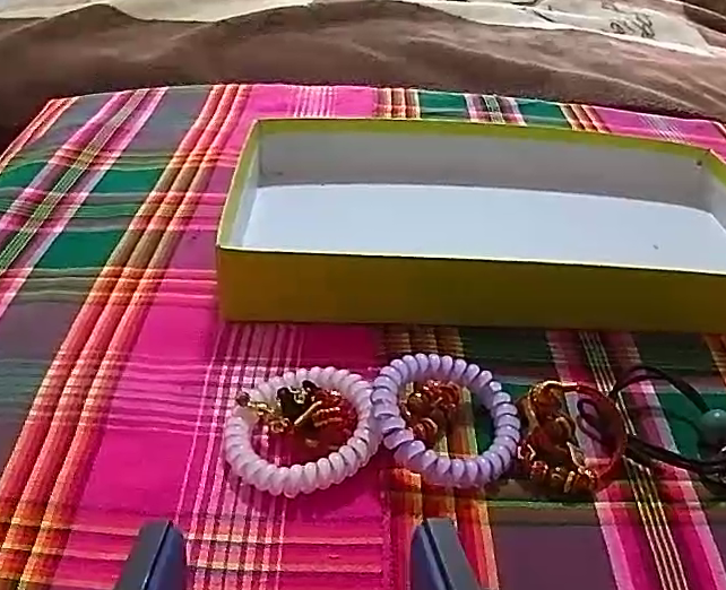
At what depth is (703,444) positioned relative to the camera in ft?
0.755

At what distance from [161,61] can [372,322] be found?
0.638m

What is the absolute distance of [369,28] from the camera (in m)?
0.900

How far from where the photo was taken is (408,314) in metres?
0.276

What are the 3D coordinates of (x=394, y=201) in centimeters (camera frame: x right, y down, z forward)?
(1.7, -5.0, 36.9)

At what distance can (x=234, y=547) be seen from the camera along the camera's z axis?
0.620ft

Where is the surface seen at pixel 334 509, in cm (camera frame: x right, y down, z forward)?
(-0.8, 6.5, 20.3)

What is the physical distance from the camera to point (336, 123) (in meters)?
0.386

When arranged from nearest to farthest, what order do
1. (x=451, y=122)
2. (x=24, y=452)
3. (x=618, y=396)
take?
1. (x=24, y=452)
2. (x=618, y=396)
3. (x=451, y=122)

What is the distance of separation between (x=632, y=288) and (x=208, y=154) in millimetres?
266

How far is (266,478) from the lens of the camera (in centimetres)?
20.4

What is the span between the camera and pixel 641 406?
0.248 meters

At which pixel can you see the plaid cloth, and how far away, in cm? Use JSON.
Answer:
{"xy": [131, 358], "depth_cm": 25.5}

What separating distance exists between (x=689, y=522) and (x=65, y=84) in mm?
801

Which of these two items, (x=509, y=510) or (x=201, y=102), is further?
(x=201, y=102)

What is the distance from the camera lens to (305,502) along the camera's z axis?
0.674 ft

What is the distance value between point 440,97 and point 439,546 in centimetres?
45.9
